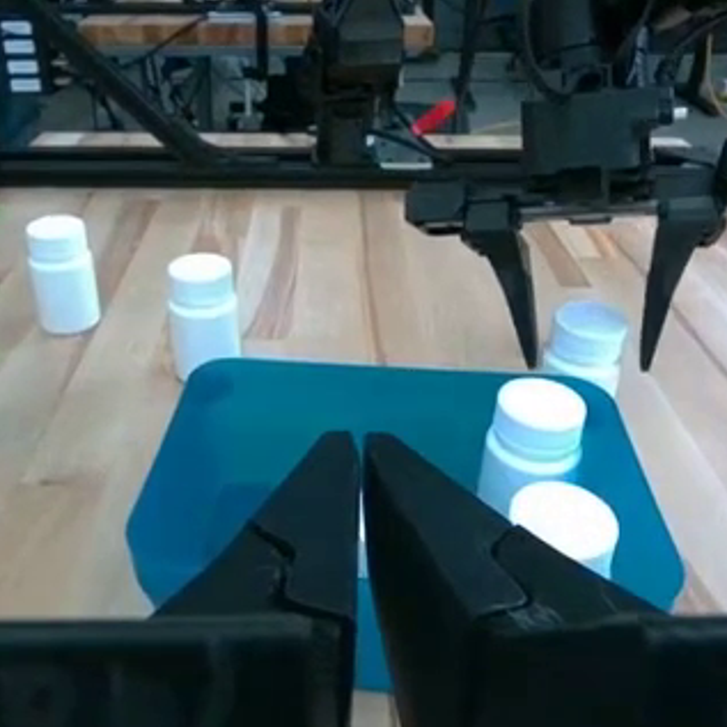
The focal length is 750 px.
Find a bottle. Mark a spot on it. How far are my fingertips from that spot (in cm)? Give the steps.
Where the fingertips would meet: at (374, 470), depth ≈ 10.9 cm
Bottle: at (60, 258), depth ≈ 46.9 cm
Ahead = object depth - fingertip depth = 46.9 - 10.9 = 36.0 cm
Right of the fingertips ≈ -16.2 cm
Down from the fingertips ≈ -7.2 cm
Straight-line distance = sqrt(ahead^2 + right^2 + down^2) = sqrt(36.0^2 + (-16.2)^2 + (-7.2)^2) = 40.1 cm
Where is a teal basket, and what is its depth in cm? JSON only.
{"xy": [258, 407], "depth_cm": 34.8}
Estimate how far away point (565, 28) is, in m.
0.365
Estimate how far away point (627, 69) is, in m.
0.352
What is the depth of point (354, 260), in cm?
59.5
